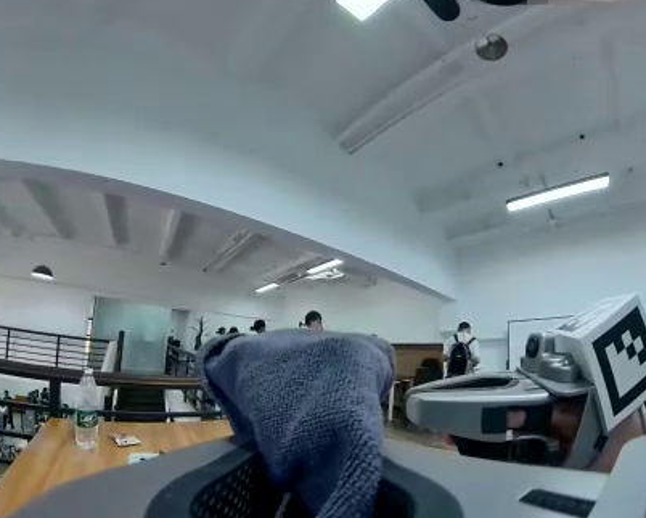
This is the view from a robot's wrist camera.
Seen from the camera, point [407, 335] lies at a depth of 4.48 meters.
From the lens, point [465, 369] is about 2.73 meters away.
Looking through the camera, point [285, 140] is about 2.26 meters away.
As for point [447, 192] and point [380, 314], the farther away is point [380, 314].
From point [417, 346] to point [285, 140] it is 4.06 meters.
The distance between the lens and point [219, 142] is 1.79 meters.
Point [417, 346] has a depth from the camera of 4.34 meters.
